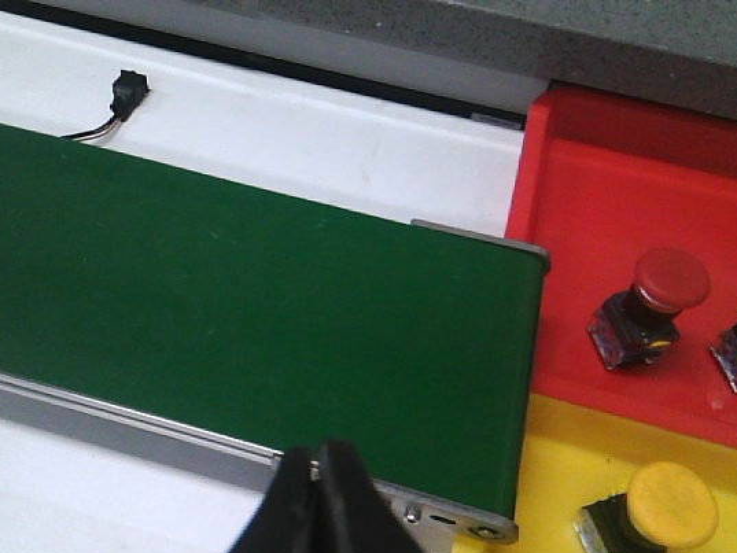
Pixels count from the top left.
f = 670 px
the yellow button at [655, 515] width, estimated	3.7 centimetres
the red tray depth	47.5 centimetres
